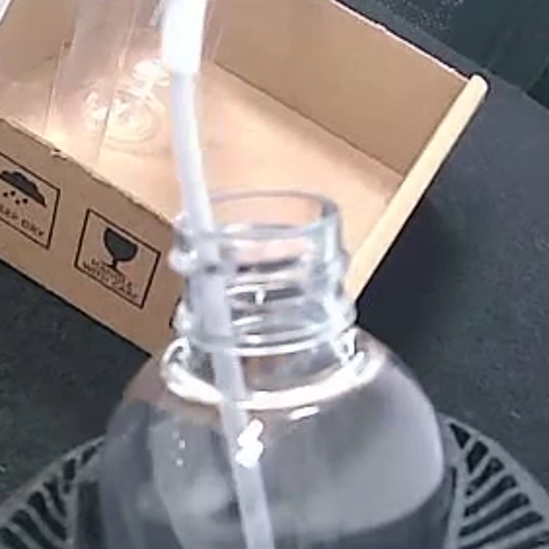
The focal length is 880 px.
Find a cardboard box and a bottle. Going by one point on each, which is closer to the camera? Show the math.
Cardboard box: at (324, 106), depth ~ 33.9 cm
Bottle: at (353, 460), depth ~ 9.5 cm
Comparison: 9.5 < 33.9
Closer: bottle
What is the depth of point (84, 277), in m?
0.241
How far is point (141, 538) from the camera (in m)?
0.099
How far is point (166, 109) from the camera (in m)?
0.314
